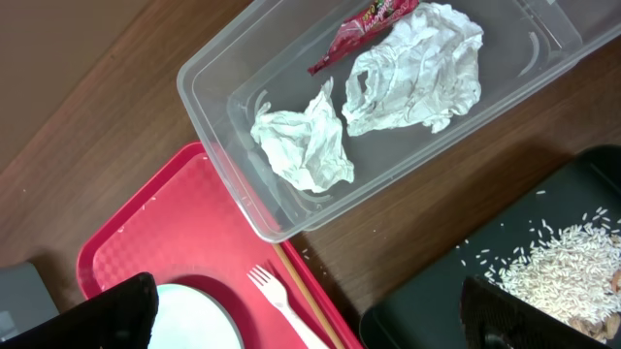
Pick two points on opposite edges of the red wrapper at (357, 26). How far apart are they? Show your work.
True size: about 3.0 cm
Endpoints: (351, 18), (367, 41)
Size in pixels = sqrt((367 - 351)^2 + (41 - 18)^2) = 28 px
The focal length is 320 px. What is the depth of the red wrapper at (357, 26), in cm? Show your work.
Depth = focal length * true size / size in pixels = 320 * 3.0 / 28 = 34.3 cm
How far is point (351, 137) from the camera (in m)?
0.34
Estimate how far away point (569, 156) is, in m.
0.28
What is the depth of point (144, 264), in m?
0.42
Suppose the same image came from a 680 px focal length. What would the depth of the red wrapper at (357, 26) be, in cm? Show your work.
Depth = focal length * true size / size in pixels = 680 * 3.0 / 28 = 72.9 cm
